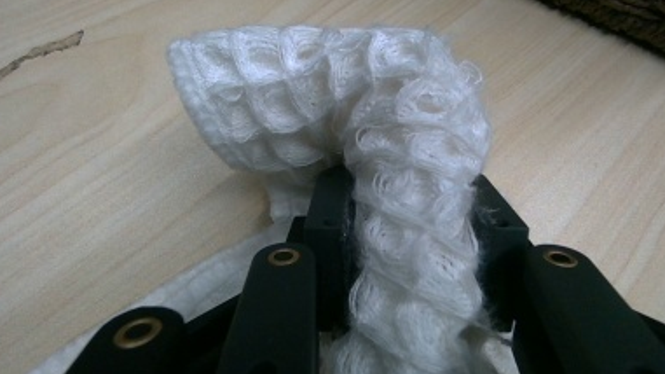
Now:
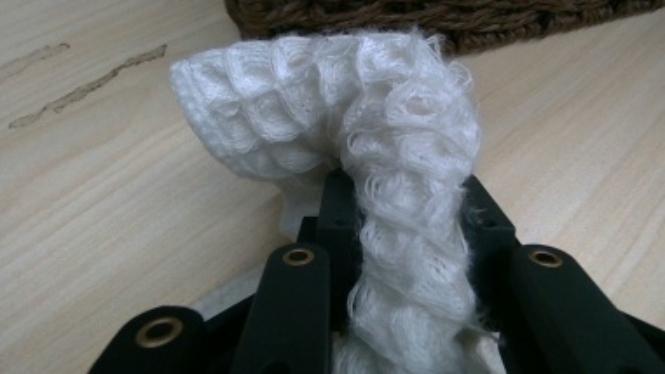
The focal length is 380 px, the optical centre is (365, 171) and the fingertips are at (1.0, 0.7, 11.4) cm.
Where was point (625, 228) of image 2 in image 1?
[625, 234]
